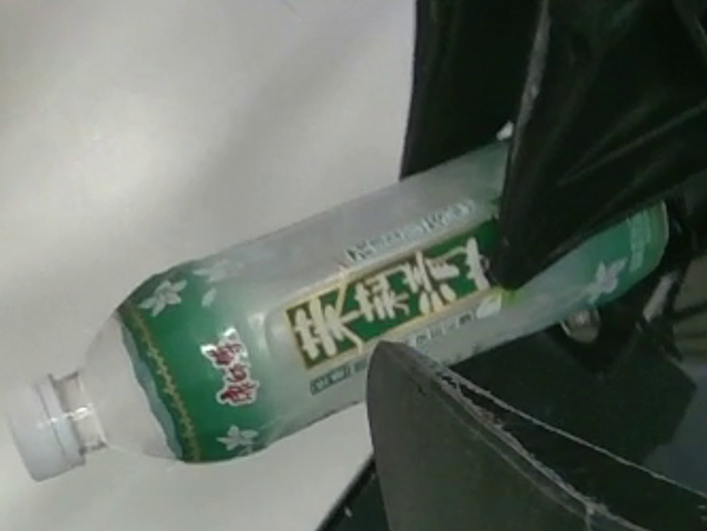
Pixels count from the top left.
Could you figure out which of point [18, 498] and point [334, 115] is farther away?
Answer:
Point [334, 115]
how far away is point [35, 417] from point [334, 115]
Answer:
Around 0.349 metres
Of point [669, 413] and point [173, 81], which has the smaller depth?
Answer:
Point [173, 81]
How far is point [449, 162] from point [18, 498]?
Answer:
Around 0.258 metres
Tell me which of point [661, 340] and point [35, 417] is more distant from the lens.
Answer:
Point [661, 340]
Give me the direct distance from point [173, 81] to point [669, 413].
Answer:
Around 0.366 metres
